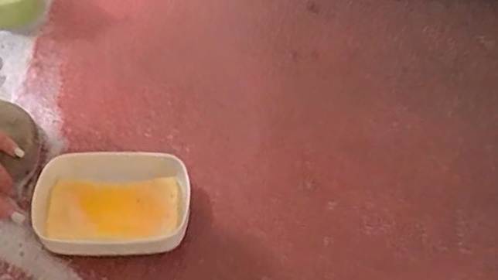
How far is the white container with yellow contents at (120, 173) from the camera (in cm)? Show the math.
Opposite edges: (30, 204), (189, 204)
True span ~ 13.2 cm
Apparent span = 189 - 30 = 159 px
Focal length ~ 530 px
Distance = focal length * true span / apparent span = 530 * 13.2 / 159 = 44.0 cm
